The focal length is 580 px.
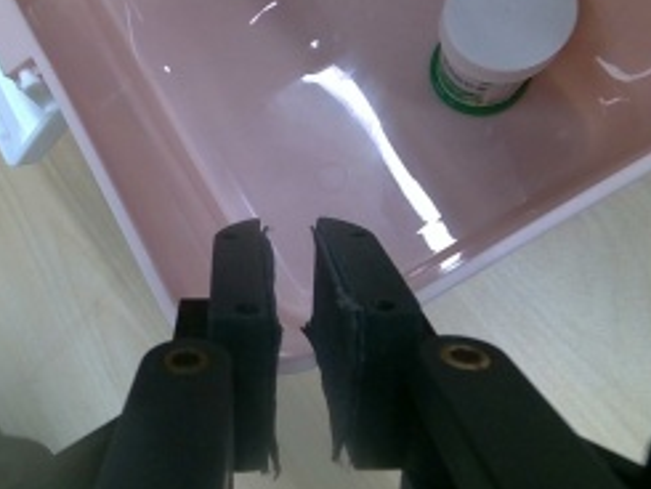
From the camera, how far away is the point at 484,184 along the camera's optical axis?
0.241m

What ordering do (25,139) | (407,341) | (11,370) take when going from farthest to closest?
1. (11,370)
2. (25,139)
3. (407,341)

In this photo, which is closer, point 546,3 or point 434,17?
point 546,3

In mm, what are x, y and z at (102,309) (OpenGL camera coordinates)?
(-100, -29, -247)

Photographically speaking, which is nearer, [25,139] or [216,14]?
[25,139]

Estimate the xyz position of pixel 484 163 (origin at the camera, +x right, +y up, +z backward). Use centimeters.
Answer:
(6.2, 3.2, -24.1)

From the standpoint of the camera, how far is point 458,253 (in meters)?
0.234

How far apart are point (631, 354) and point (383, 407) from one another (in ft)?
0.611

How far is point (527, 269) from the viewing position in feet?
0.786

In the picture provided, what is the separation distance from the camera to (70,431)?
242mm

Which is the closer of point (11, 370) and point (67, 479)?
point (67, 479)

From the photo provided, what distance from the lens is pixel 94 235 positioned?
250 millimetres

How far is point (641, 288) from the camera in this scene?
0.237 meters

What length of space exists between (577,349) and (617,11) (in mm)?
121

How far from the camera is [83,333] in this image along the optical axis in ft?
0.807

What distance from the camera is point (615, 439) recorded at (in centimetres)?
23.2

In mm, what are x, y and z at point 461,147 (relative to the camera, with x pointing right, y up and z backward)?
(53, 39, -242)

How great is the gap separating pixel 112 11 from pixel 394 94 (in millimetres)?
134

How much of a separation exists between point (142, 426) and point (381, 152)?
19.8 centimetres

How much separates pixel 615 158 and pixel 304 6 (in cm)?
13.8

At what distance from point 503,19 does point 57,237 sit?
0.658 feet

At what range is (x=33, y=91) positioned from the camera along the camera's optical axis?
0.420 ft

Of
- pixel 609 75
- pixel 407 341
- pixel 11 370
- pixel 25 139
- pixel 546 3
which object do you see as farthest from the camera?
pixel 11 370
